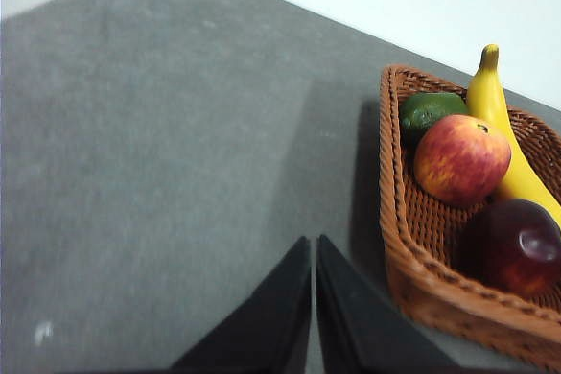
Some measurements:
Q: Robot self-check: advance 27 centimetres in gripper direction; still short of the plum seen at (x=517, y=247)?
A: No.
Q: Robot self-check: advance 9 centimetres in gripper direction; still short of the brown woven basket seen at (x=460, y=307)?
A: No.
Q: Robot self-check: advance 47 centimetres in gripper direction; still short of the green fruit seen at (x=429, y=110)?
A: No.
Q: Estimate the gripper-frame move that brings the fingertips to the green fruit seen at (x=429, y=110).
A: Right by 10.2 centimetres, then down by 3.7 centimetres, then forward by 27.1 centimetres.
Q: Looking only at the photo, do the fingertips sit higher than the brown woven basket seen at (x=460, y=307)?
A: Yes.
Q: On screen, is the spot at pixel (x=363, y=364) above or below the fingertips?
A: Below.
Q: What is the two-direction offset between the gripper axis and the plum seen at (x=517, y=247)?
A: Right by 11.8 centimetres, then down by 7.6 centimetres.
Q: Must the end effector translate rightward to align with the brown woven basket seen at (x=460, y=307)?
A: Yes.
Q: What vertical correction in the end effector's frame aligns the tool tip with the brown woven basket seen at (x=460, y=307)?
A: Down by 7.8 centimetres.
